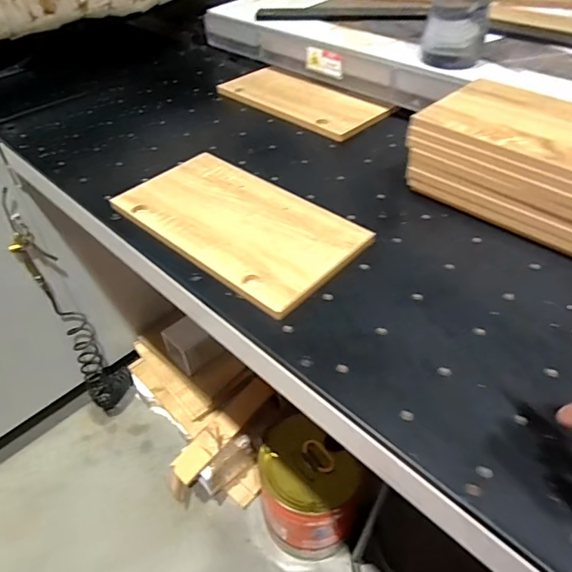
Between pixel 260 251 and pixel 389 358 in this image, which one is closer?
pixel 389 358

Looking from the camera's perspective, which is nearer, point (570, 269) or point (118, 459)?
point (570, 269)

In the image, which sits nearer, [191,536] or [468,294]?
[468,294]

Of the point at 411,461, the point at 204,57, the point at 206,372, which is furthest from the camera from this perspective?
the point at 206,372

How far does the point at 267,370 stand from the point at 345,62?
665mm

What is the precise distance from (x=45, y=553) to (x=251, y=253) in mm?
1167

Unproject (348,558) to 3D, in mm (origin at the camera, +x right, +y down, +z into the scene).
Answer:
(161, 701, 1178)

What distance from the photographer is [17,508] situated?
1296 millimetres

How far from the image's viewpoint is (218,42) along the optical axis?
45.34 inches

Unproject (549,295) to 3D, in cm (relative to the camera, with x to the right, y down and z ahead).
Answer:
(32.7, 1.2, 56.7)

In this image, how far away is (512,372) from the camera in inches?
19.43

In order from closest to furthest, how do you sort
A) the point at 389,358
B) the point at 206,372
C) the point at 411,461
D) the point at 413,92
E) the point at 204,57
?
the point at 411,461 < the point at 389,358 < the point at 413,92 < the point at 204,57 < the point at 206,372

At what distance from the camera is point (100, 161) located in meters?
0.837

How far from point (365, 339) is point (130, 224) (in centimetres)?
40.1

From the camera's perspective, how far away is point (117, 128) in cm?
93.4

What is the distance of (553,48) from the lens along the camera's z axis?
2.812 feet

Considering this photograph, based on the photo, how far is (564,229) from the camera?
593 mm

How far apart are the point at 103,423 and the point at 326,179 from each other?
1.136 meters

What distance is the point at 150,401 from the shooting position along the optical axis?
1.475m

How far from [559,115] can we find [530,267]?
226 mm

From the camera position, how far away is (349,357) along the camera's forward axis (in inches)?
20.20

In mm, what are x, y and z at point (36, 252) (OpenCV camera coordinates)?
(-617, -83, 1132)

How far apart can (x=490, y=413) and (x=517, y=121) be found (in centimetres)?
41.1
